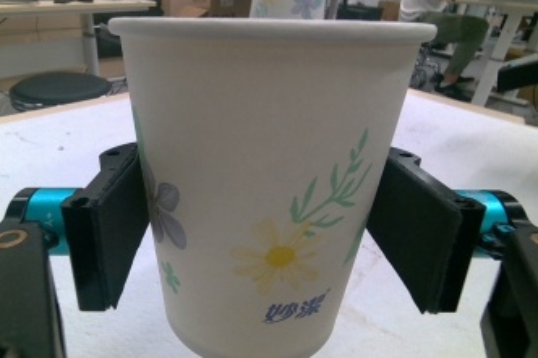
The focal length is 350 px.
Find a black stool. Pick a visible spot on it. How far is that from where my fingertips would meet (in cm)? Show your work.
Where the fingertips would meet: at (253, 186), depth ≈ 11.4 cm
Black stool: at (55, 88), depth ≈ 112.2 cm
Forward = object depth − fingertip depth = 112.2 − 11.4 = 100.8 cm
Right of the fingertips ≈ -54.7 cm
Down from the fingertips ≈ -24.8 cm
Straight-line distance = √(forward² + right² + down²) = √(100.8² + (-54.7)² + (-24.8)²) = 117.3 cm
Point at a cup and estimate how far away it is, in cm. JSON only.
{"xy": [268, 96], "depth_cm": 5.9}
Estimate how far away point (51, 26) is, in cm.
186.4
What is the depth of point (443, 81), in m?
2.828
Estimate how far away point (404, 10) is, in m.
2.728
